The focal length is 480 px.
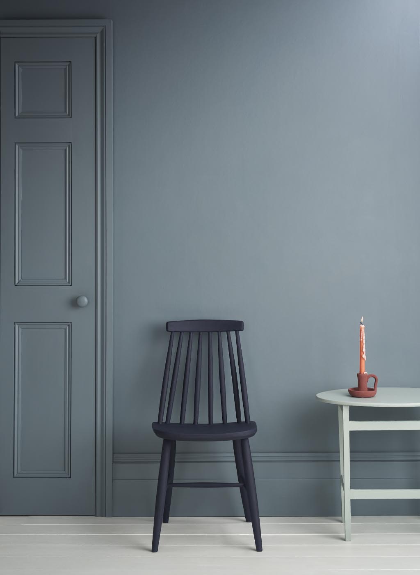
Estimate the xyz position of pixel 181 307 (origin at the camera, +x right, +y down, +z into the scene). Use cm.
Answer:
(-14, 10, 233)

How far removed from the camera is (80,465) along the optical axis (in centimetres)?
229

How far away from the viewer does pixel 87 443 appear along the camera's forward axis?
2295 millimetres

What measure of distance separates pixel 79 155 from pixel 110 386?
1.12 meters

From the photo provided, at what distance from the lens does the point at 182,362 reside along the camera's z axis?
2.33m

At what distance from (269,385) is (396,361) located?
2.04 feet

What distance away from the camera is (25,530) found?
2.12m

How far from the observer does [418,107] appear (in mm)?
2346

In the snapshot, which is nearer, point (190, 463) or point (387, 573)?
point (387, 573)

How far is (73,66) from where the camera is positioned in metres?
2.34

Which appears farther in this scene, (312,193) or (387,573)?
(312,193)

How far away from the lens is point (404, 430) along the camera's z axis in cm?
228

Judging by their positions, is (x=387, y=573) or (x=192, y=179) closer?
(x=387, y=573)

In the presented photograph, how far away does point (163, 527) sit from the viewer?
2.14 meters

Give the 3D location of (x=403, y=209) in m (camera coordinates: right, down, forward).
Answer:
(0.94, -0.38, 2.34)

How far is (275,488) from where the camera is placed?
2.28 m

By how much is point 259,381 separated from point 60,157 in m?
1.44

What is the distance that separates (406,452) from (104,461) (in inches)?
56.1

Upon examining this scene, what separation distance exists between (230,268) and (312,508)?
1.19m

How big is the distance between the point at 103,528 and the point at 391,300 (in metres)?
1.68

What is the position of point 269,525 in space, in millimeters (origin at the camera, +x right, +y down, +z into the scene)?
(266, 1062, 2158)
